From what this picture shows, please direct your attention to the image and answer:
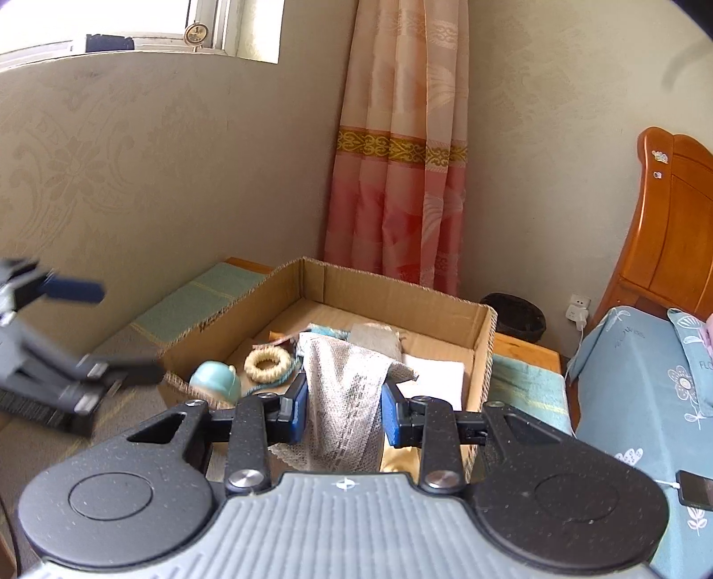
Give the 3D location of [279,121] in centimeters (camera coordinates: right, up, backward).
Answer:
(-13.0, 35.8, -56.6)

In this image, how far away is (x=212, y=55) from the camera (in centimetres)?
35.6

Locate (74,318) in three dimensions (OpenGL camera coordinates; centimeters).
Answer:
(-34.1, -1.6, -31.2)

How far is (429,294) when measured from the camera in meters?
0.376

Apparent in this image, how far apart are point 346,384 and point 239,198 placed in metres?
0.510

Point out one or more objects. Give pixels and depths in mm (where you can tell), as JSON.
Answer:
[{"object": "patterned curtain", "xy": [396, 147], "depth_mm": 718}, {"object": "grey mesh cloth", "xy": [346, 387]}, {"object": "black bin", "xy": [518, 316], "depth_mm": 1101}, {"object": "phone", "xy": [693, 488]}]

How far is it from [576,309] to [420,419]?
4.169 feet

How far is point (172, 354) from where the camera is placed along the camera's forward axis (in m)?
0.255

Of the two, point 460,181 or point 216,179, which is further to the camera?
point 460,181

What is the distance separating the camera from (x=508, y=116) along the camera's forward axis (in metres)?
0.873

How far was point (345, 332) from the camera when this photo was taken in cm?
36.8

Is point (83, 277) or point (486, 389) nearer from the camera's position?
point (486, 389)

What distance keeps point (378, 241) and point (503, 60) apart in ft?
2.574

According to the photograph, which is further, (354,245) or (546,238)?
(546,238)

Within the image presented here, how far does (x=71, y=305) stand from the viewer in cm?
30.5

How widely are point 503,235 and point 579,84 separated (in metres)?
0.638

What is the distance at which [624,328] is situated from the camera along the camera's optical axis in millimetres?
688

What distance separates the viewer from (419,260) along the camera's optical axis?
0.852 m
